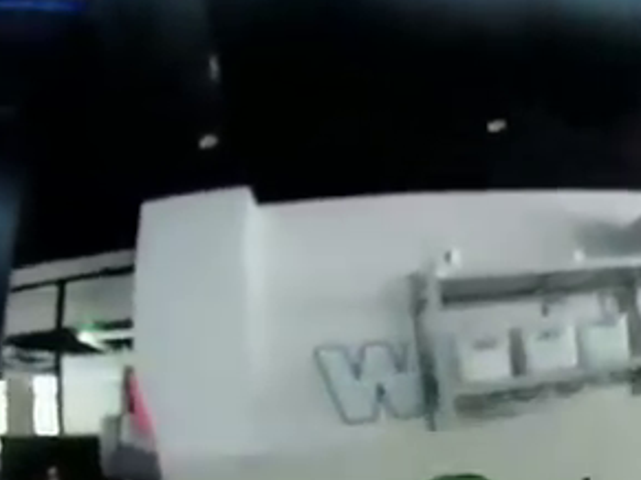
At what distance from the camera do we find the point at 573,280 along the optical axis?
227.6 centimetres

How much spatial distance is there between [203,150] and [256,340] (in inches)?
44.21

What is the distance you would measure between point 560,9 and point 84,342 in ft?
12.354

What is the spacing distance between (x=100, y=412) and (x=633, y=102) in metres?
4.079

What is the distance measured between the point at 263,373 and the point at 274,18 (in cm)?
184.1

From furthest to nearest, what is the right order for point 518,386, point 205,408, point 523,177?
point 523,177 → point 205,408 → point 518,386

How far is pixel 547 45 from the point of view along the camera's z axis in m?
1.974

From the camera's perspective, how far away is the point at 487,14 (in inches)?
74.21

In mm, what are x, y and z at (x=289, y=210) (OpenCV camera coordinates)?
(-204, -193, 3048)

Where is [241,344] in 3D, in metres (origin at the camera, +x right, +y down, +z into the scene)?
(-0.445, 0.544, 2.486)

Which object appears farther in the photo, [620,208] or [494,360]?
[620,208]

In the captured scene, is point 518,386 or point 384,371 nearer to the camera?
point 518,386

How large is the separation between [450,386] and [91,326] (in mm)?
2785

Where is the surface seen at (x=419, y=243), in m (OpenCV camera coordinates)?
(0.603, 0.019, 2.824)

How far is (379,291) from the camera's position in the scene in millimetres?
2741

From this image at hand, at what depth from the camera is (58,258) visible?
3.461 m

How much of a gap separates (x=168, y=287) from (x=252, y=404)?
2.819 ft

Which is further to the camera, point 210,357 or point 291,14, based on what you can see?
point 210,357

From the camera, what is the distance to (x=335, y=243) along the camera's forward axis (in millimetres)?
2904

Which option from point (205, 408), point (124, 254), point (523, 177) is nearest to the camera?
point (205, 408)

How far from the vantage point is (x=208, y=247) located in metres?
2.763

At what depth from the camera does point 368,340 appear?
263.4 centimetres

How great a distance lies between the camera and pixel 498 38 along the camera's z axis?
78.23 inches
